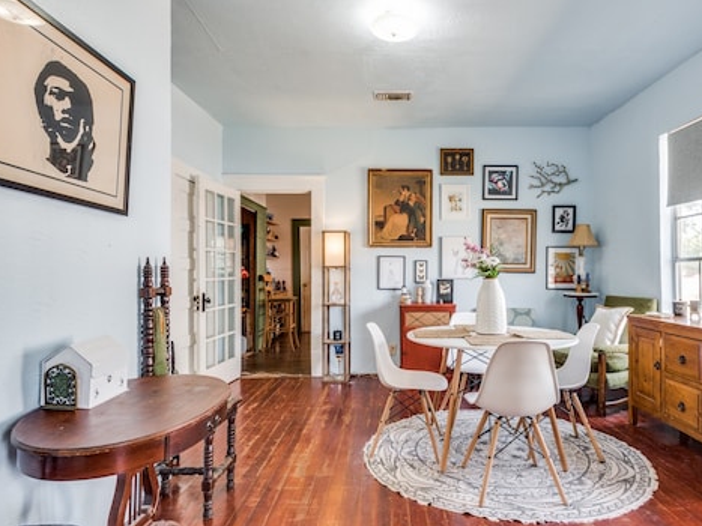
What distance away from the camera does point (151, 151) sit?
7.63 feet

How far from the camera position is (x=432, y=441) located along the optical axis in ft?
8.48

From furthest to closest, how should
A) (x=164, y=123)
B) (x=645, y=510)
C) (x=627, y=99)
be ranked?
(x=627, y=99) → (x=164, y=123) → (x=645, y=510)

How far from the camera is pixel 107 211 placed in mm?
1950

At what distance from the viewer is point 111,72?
1.95m

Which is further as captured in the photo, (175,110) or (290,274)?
(290,274)

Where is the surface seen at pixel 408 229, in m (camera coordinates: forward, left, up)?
(4.80, -0.71, 0.40)

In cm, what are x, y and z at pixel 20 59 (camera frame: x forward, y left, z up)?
(149, 107, 67)

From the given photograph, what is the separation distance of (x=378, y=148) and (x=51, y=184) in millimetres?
3718

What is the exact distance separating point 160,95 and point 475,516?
2795 millimetres

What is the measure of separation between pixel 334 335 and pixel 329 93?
2.63 m

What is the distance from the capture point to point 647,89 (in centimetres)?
355

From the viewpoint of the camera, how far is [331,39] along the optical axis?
3.03 metres

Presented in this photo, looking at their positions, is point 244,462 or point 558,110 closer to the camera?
point 244,462

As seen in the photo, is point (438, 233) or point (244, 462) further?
point (438, 233)

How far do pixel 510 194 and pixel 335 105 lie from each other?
2.26 meters

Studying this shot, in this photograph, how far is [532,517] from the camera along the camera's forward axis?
189 cm

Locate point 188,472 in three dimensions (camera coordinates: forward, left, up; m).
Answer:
(2.25, 0.85, -1.12)

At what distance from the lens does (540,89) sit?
3656 millimetres

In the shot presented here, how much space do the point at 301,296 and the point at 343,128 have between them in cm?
450

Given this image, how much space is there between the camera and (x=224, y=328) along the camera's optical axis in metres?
4.65

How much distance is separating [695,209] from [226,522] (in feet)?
13.5

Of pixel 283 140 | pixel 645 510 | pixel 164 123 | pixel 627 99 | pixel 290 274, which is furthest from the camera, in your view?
pixel 290 274
